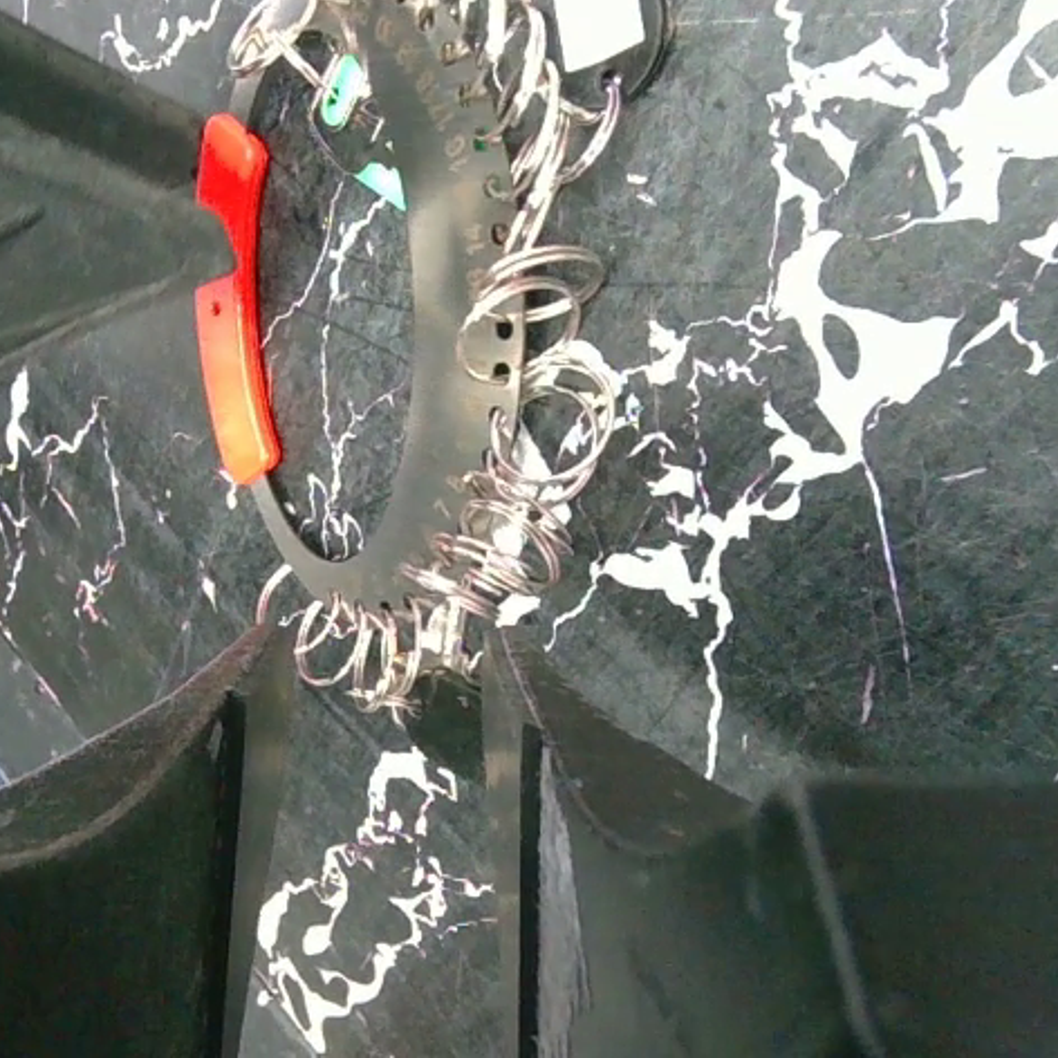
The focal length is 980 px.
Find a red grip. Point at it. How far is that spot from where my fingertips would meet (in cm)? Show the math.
Where the fingertips would meet: at (380, 645), depth ≈ 14.9 cm
Red grip: at (236, 160), depth ≈ 20.9 cm
Ahead = object depth − fingertip depth = 20.9 − 14.9 = 6.0 cm
Right of the fingertips ≈ -3.4 cm
Down from the fingertips ≈ -9.7 cm
Straight-line distance = √(ahead² + right² + down²) = √(6.0² + (-3.4)² + (-9.7)²) = 11.9 cm
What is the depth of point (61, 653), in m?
0.32
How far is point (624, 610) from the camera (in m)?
0.18
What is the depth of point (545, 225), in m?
0.17
